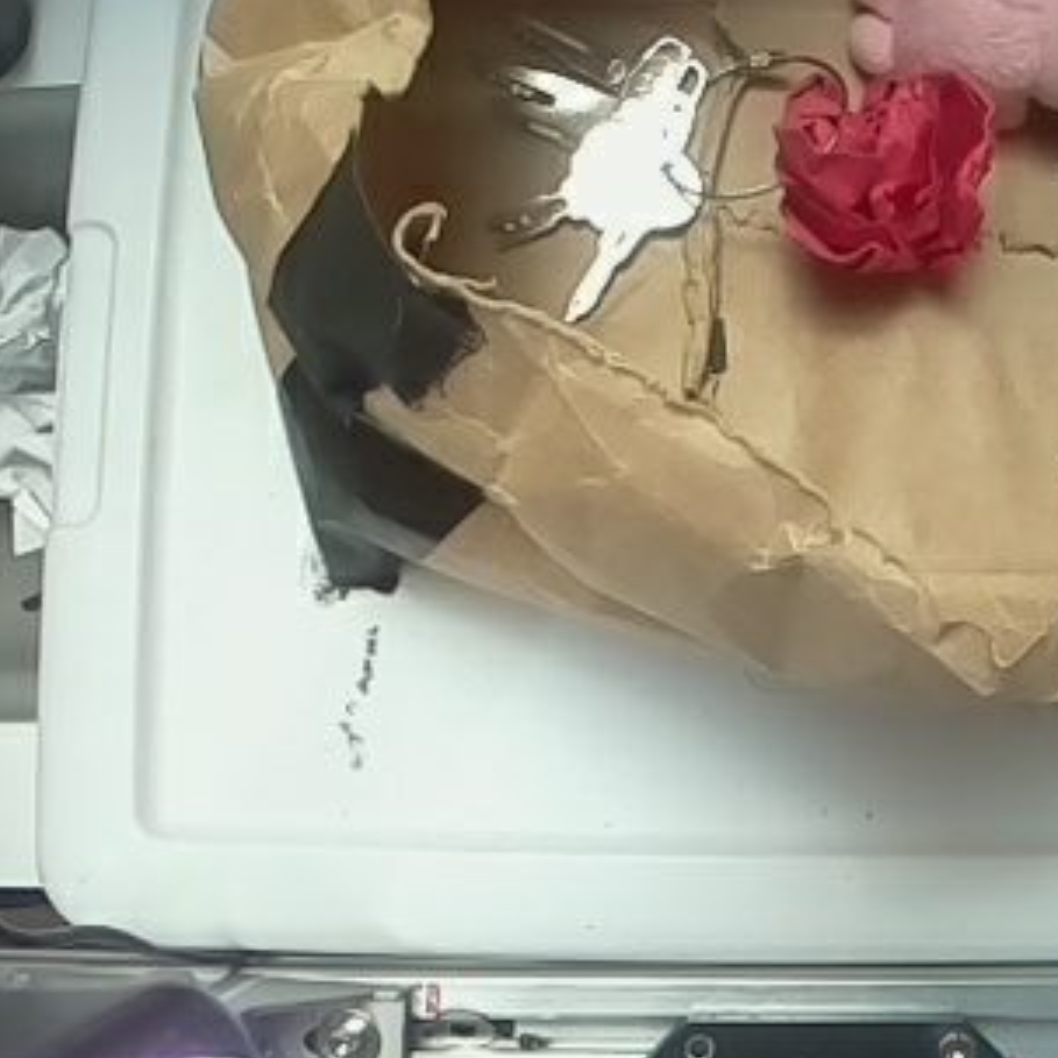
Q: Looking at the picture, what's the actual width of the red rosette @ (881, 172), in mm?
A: 48mm
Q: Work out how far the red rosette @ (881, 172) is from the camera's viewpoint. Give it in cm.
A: 26.4cm
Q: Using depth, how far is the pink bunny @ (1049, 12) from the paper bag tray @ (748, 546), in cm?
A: 18.6cm
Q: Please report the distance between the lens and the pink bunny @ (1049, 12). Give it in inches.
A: 10.5in
